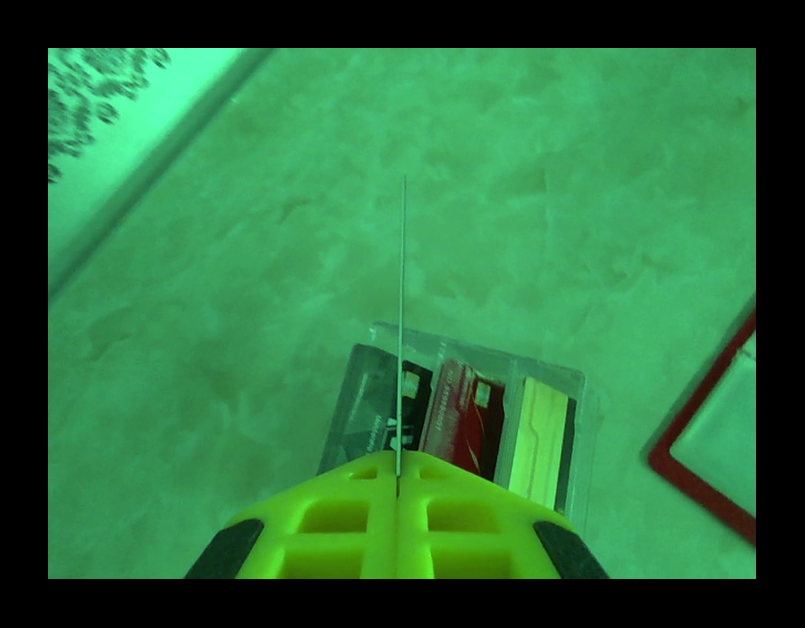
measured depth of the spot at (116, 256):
0.323 metres
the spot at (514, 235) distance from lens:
0.278 metres
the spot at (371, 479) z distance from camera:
0.077 metres
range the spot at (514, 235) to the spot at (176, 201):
0.253 metres
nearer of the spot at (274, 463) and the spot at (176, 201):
the spot at (274, 463)
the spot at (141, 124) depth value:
0.338 metres
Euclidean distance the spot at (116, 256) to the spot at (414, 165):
0.232 metres
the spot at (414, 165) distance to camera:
0.309 metres
